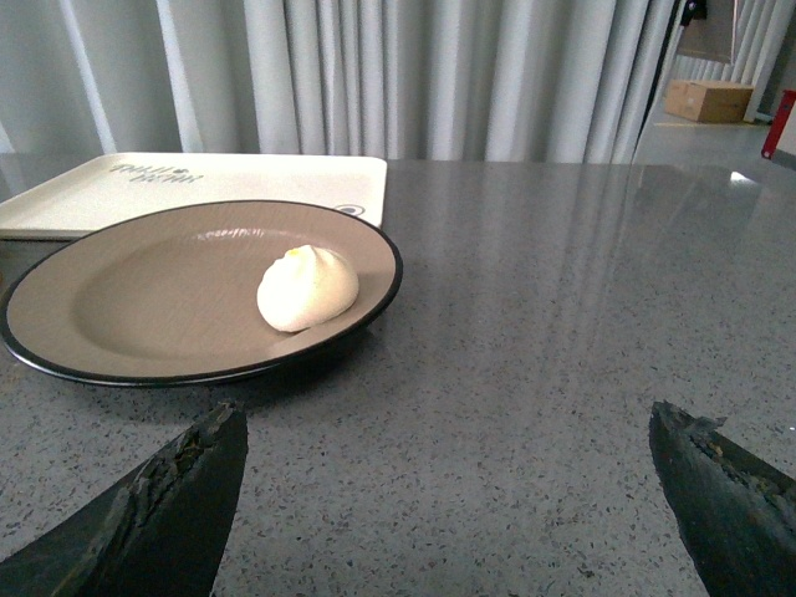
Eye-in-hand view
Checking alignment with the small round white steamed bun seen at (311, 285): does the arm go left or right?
For the small round white steamed bun seen at (311, 285), it's left.
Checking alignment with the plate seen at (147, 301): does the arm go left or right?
For the plate seen at (147, 301), it's left.
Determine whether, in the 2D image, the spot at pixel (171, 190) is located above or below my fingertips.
The spot at pixel (171, 190) appears above the fingertips in the 2D image.
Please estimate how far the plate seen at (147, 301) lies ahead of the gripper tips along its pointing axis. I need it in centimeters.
19.8cm from the fingertips.
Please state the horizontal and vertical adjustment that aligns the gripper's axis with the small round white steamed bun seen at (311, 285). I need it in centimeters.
The sideways and vertical offset from the gripper's axis to the small round white steamed bun seen at (311, 285) is 5.4cm to the left and 5.1cm down.
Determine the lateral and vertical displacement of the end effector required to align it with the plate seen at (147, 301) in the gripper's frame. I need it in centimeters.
To line the gripper up with the plate seen at (147, 301) in its own frame, it should move 17.0cm to the left and 8.7cm down.
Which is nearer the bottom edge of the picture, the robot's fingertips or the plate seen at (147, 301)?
The robot's fingertips are nearer the bottom of the picture than the plate seen at (147, 301).
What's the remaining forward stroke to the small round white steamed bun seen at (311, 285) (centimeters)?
The small round white steamed bun seen at (311, 285) is 15.2cm ahead.
